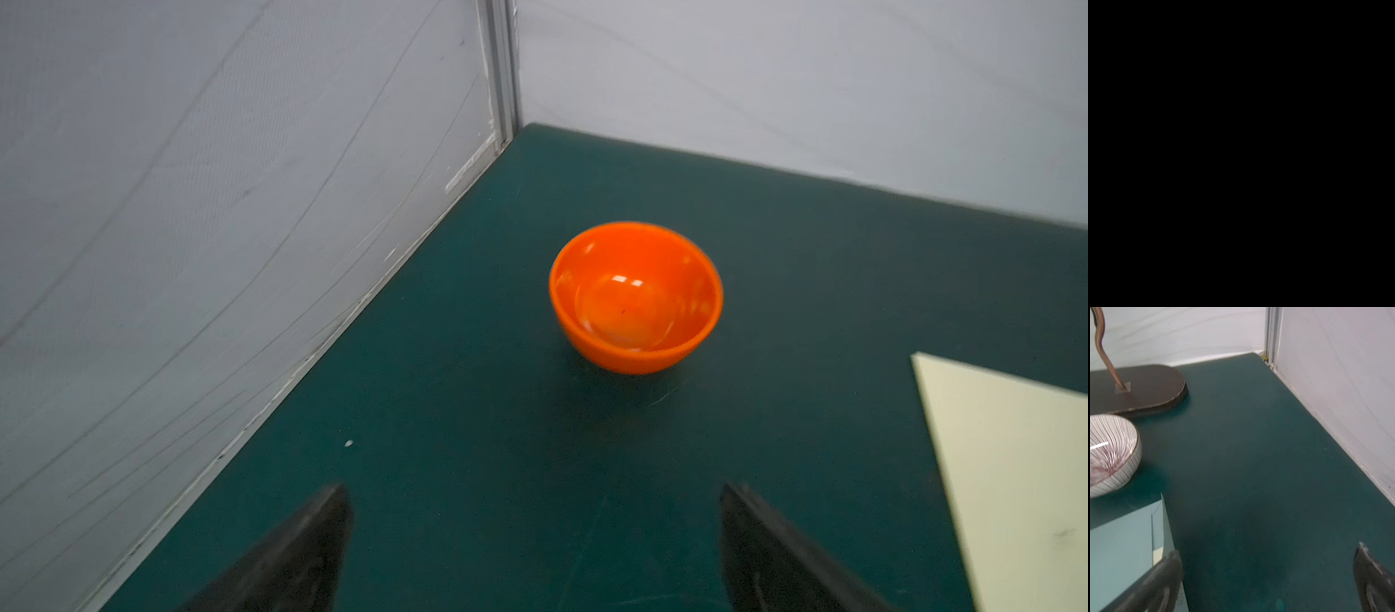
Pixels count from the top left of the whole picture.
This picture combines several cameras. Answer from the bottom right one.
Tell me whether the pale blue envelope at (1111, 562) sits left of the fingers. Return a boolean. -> True
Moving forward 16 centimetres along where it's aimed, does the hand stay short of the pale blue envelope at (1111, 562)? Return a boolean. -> False
